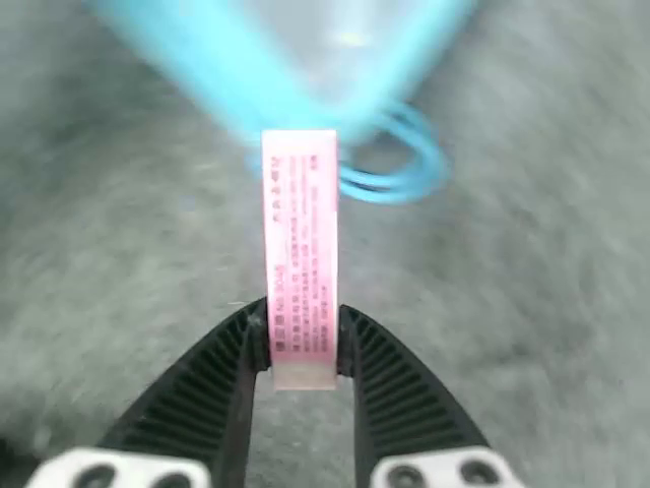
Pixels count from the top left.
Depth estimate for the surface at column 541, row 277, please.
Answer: The camera is 24.1 cm from the surface at column 541, row 277.
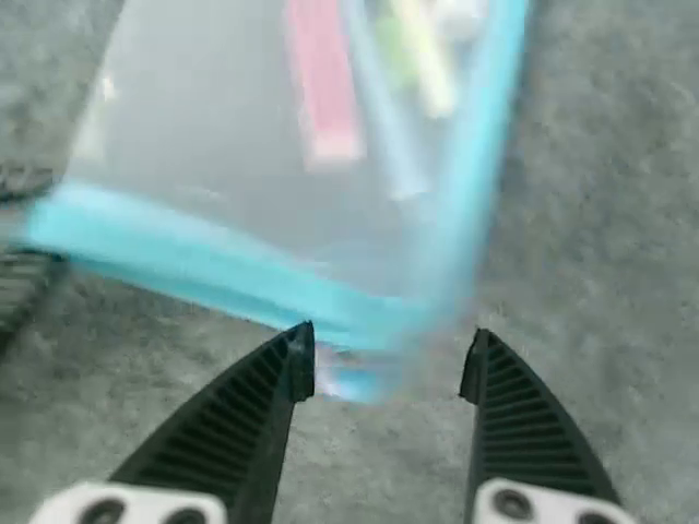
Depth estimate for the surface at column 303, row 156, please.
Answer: The camera is 22.0 cm from the surface at column 303, row 156.
